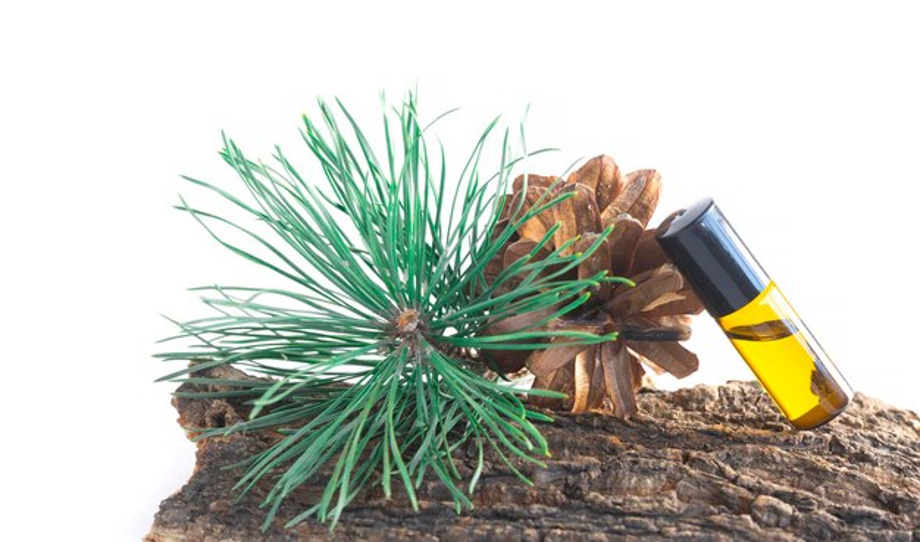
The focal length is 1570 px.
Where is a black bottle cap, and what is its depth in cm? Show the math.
Pixel: (713, 259)
Endpoints: (681, 215), (745, 304)
Apparent size = sqrt((745 - 681)^2 + (304 - 215)^2) = 110 px
True size: about 3.0 cm
Distance from the camera = focal length * true size / apparent size = 1570 * 3.0 / 110 = 42.8 cm
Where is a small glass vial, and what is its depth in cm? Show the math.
Pixel: (756, 316)
Endpoints: (682, 213), (829, 419)
Apparent size = sqrt((829 - 682)^2 + (419 - 213)^2) = 253 px
True size: about 7.0 cm
Distance from the camera = focal length * true size / apparent size = 1570 * 7.0 / 253 = 43.4 cm
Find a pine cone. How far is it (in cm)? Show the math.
Pixel: (610, 303)
Endpoints: (593, 159), (613, 412)
Apparent size = sqrt((613 - 593)^2 + (412 - 159)^2) = 254 px
True size: about 7.1 cm
Distance from the camera = focal length * true size / apparent size = 1570 * 7.1 / 254 = 43.9 cm
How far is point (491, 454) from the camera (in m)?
0.430
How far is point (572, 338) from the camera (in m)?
0.428
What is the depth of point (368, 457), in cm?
43.0
